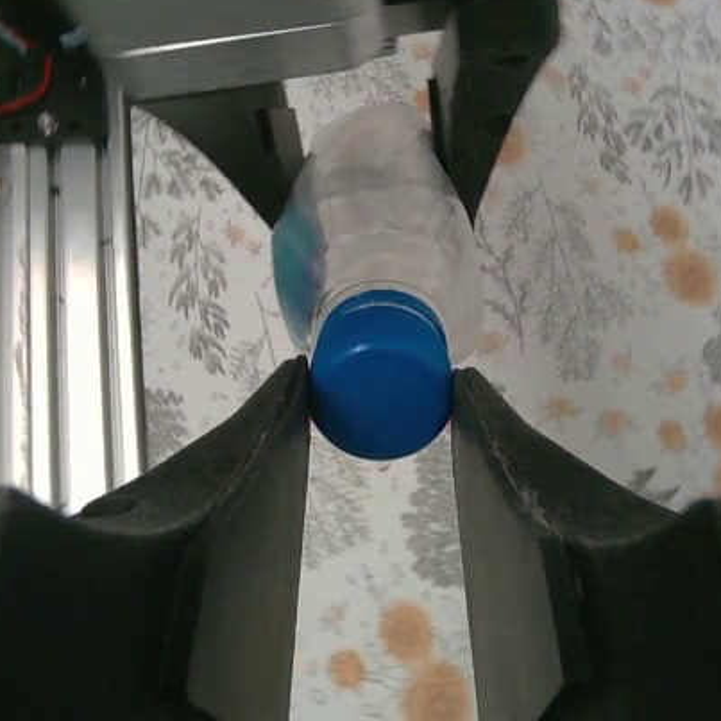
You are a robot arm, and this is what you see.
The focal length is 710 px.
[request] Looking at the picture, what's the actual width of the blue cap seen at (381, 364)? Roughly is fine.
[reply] Approx. 28 millimetres.
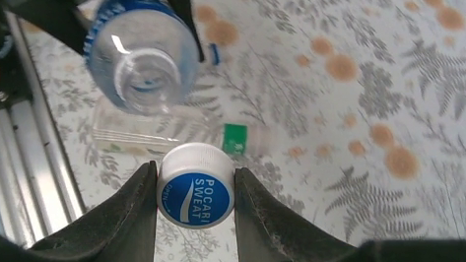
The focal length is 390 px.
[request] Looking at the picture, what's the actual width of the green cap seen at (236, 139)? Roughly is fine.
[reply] Approx. 36 millimetres.
